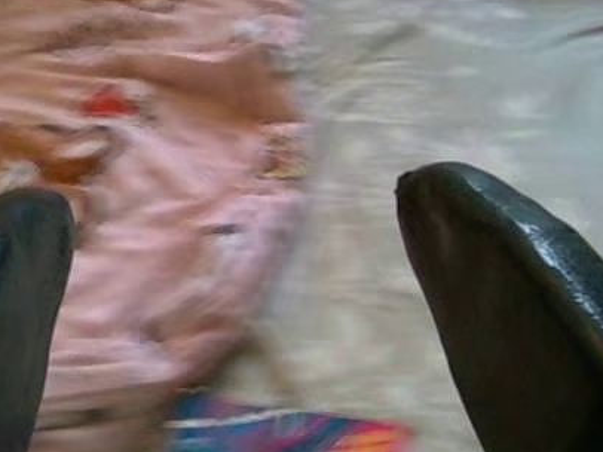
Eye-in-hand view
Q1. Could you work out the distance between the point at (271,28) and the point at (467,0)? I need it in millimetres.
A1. About 290 millimetres

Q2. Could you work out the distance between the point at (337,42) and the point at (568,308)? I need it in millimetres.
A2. About 768 millimetres

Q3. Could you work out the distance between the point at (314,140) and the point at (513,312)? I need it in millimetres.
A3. About 576 millimetres

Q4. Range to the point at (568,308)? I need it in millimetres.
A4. About 65 millimetres

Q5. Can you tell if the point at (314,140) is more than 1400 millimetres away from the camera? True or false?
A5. False

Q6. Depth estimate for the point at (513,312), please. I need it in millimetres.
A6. About 73 millimetres

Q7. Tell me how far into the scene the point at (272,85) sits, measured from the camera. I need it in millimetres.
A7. About 632 millimetres

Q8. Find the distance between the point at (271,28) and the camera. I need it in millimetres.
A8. About 775 millimetres

